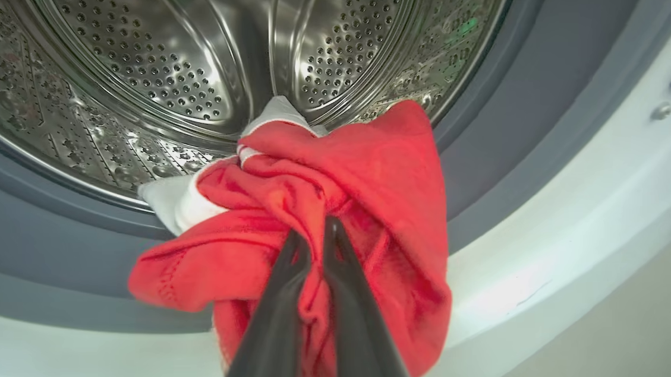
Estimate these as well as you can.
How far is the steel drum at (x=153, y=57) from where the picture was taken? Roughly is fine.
Approximately 370 mm.
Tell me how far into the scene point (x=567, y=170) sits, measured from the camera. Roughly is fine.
Estimated at 135 mm.
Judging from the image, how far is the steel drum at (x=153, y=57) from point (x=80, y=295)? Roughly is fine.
About 356 mm.
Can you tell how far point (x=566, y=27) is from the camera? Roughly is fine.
111 mm from the camera.
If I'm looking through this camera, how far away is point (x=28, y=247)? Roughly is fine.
Roughly 117 mm.
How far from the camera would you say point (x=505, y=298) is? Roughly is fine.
The depth is 182 mm.
